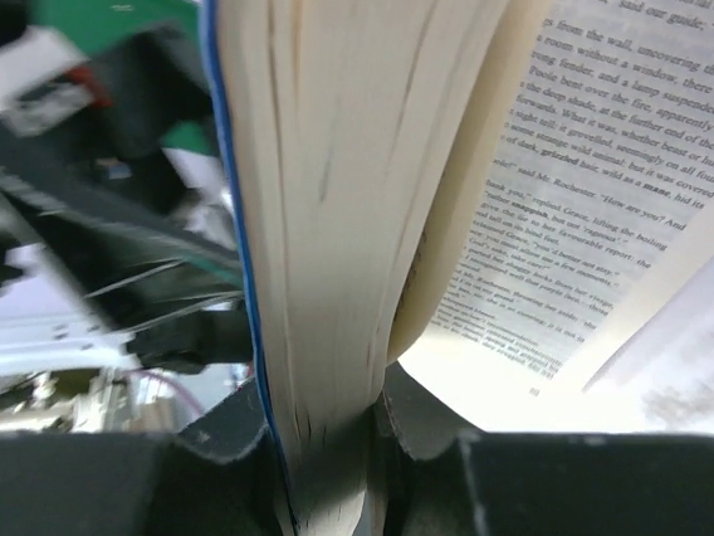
Distance from the spot at x=588, y=215 to the spot at x=19, y=132?
Options: 270 mm | 83 mm | 149 mm | 488 mm
=> 270 mm
What is the distance between the camera and the spot at x=298, y=378?
Options: 121 mm | 186 mm | 52 mm | 79 mm
=> 79 mm
From the camera, how far is the spot at x=707, y=423?
Options: 353 mm | 576 mm | 217 mm | 940 mm
=> 217 mm
Out of the spot at x=19, y=132 and the spot at x=317, y=288, which is closer in?
Options: the spot at x=19, y=132 | the spot at x=317, y=288
=> the spot at x=317, y=288
Find the distance between the spot at x=523, y=403 and the camera.
Options: 293 mm | 861 mm | 420 mm | 601 mm
=> 293 mm
